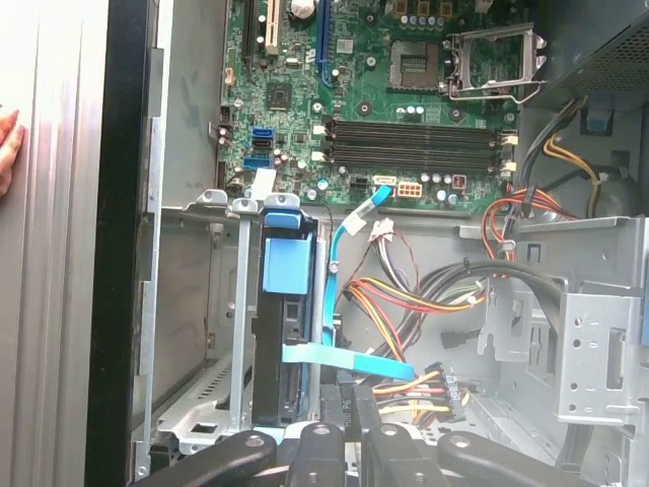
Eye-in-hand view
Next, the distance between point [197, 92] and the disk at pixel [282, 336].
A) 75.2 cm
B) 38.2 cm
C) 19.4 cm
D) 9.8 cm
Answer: C
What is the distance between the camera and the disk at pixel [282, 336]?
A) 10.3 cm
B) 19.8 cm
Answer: B
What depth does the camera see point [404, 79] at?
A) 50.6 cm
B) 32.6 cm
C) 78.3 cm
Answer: B
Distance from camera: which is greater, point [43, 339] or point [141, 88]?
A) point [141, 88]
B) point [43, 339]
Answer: B
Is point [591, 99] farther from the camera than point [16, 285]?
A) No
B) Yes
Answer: A
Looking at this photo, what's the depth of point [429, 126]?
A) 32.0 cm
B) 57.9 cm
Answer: A
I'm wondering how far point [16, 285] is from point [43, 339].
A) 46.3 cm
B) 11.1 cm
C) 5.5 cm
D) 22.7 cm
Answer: C
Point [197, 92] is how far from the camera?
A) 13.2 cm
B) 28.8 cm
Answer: B
